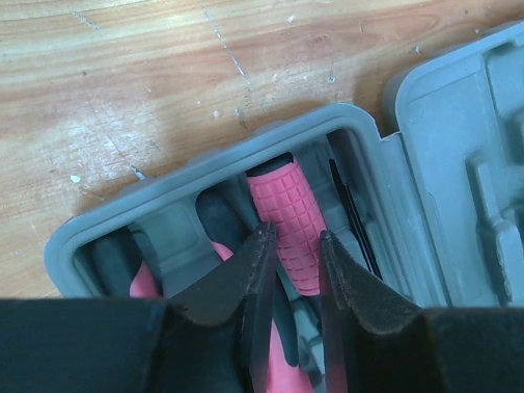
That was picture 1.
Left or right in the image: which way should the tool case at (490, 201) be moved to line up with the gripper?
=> left
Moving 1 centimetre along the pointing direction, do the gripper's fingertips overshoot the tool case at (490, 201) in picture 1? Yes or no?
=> No.
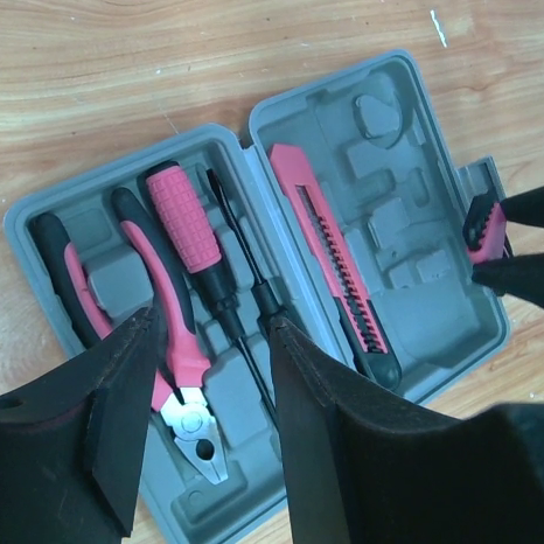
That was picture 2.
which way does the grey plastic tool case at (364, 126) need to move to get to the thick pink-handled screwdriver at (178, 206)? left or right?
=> left
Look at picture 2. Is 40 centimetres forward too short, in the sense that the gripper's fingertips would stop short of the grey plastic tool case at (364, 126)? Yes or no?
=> No.
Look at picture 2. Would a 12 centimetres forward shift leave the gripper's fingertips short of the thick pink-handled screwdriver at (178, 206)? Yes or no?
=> No.
